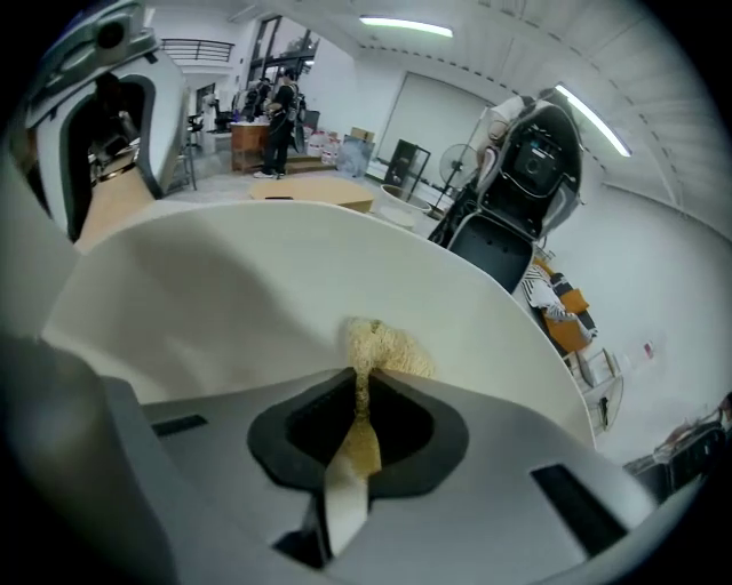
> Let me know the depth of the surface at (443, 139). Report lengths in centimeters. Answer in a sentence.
The distance from the camera to the surface at (443, 139) is 284.0 centimeters.
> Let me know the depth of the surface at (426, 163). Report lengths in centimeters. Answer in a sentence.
The distance from the camera to the surface at (426, 163) is 303.4 centimeters.
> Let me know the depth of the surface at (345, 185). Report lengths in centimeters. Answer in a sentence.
The distance from the camera to the surface at (345, 185) is 137.3 centimeters.
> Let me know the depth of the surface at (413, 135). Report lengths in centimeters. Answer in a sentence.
The distance from the camera to the surface at (413, 135) is 304.0 centimeters.
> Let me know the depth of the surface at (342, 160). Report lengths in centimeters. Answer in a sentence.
The distance from the camera to the surface at (342, 160) is 339.2 centimeters.
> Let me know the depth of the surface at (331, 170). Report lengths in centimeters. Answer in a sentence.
The distance from the camera to the surface at (331, 170) is 341.9 centimeters.
